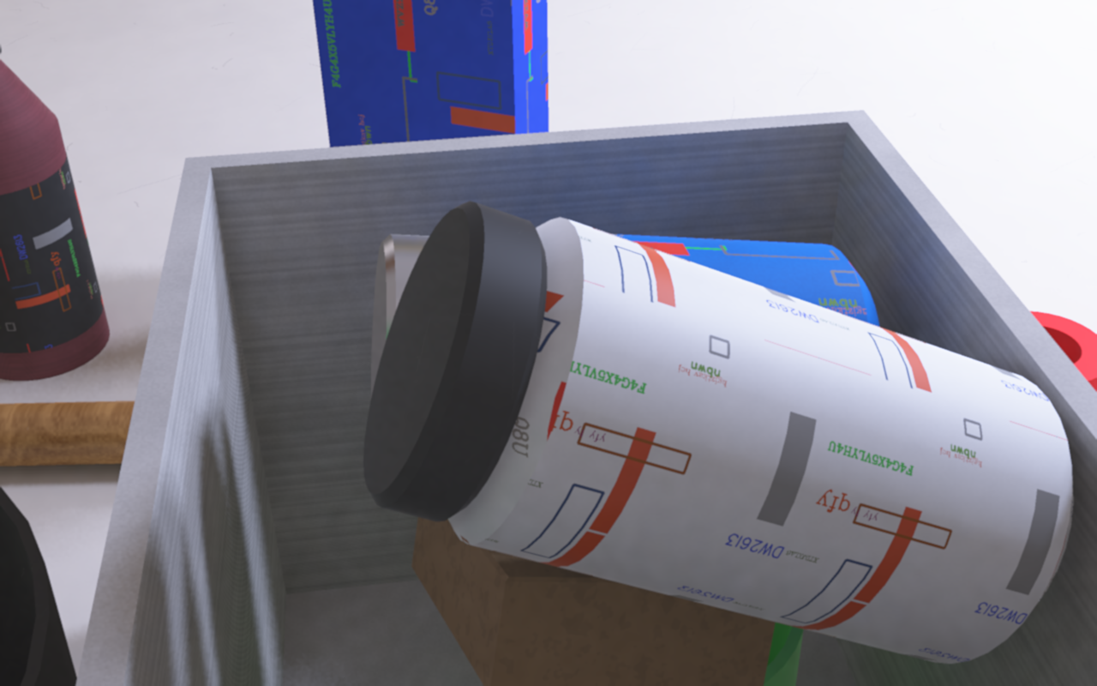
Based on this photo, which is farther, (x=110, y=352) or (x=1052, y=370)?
(x=110, y=352)

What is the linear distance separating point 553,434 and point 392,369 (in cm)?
4.9

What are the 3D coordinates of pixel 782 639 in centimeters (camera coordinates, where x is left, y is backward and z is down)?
(-6.4, -35.5, 8.2)

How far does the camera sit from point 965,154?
2.430 ft

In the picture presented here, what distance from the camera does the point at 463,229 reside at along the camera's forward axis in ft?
0.769

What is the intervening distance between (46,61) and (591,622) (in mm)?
734

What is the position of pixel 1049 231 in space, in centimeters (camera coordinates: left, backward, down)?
(-25.9, -66.6, -5.7)

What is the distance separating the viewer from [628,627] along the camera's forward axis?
11.08 inches

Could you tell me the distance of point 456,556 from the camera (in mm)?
302

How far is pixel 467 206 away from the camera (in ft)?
0.789

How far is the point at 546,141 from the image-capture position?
0.372 m

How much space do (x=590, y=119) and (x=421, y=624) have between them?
1.381 feet

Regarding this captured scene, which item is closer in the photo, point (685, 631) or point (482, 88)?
point (685, 631)

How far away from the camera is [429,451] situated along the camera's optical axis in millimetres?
220

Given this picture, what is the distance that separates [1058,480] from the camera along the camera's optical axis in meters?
0.254

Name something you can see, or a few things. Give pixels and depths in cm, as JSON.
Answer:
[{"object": "jar", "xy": [714, 440], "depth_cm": 22.8}]

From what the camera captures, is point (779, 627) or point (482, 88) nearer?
point (779, 627)

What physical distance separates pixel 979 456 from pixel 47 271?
0.422 meters
